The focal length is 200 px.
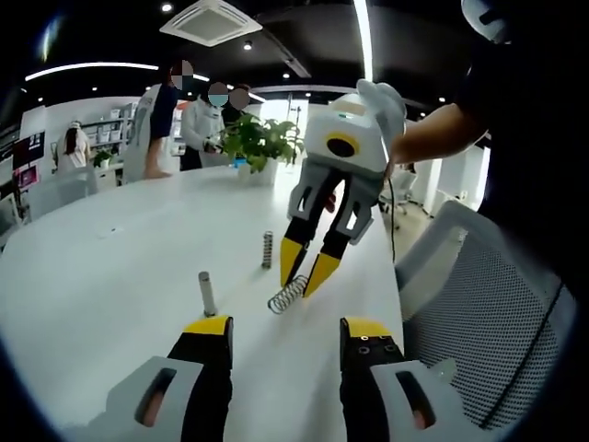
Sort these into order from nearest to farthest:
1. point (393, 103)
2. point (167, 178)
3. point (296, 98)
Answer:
point (393, 103) → point (167, 178) → point (296, 98)

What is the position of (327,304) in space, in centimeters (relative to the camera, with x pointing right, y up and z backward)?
(4.7, -9.6, -23.3)

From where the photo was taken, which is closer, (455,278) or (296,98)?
(455,278)

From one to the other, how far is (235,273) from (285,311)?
0.098 metres

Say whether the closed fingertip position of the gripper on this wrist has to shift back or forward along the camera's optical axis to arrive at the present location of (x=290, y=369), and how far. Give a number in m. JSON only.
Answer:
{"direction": "forward", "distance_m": 0.031}

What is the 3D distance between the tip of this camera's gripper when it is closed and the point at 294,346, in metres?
0.082

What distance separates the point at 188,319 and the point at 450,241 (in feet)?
1.261

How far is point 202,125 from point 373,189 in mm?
1512

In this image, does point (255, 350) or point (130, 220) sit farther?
point (130, 220)

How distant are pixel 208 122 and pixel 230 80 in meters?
4.670

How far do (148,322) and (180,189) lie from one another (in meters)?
0.666

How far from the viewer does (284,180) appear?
1001 mm

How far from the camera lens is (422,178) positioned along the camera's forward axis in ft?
14.044

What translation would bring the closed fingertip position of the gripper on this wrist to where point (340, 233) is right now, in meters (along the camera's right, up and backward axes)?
(0.041, 0.055, -0.056)

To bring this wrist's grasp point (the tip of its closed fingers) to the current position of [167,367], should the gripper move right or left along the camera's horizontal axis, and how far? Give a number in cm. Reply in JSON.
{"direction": "left", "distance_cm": 5.1}

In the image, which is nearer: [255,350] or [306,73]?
[255,350]

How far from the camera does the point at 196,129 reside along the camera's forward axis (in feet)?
4.024

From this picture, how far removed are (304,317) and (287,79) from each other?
5799mm

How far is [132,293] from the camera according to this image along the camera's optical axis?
0.617 ft

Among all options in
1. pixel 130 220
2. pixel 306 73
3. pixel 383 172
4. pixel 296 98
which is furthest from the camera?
pixel 296 98

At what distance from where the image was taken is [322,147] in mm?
151

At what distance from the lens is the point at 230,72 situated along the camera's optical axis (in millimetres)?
3713

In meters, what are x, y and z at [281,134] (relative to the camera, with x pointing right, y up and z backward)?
(-0.041, 0.406, -0.767)

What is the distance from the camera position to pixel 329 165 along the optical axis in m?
0.179

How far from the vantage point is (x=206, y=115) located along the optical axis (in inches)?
48.16

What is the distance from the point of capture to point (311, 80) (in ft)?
13.398

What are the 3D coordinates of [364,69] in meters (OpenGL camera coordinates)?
(1.609, 3.466, -2.923)
